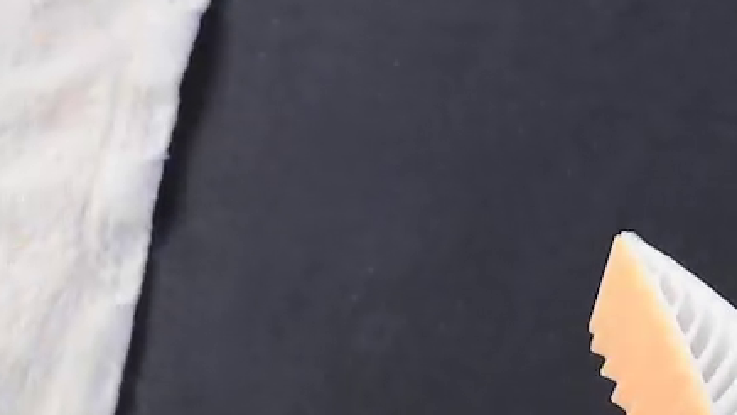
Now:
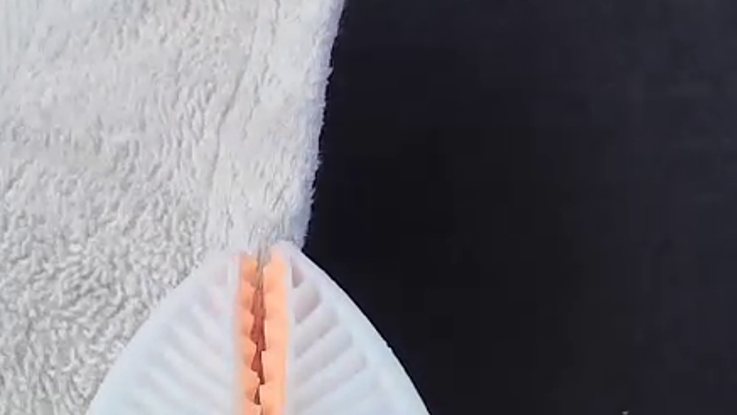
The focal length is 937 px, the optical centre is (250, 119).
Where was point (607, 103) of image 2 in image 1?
out of view
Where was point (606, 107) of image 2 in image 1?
out of view
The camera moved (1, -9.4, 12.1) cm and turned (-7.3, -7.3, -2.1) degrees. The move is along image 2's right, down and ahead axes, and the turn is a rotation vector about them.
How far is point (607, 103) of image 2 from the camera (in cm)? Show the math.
In image 1: out of view, so can't triangulate
Depth by eye: about 16.2 cm
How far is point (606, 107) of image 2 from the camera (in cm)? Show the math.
In image 1: out of view, so can't triangulate
Depth by eye: about 16.2 cm
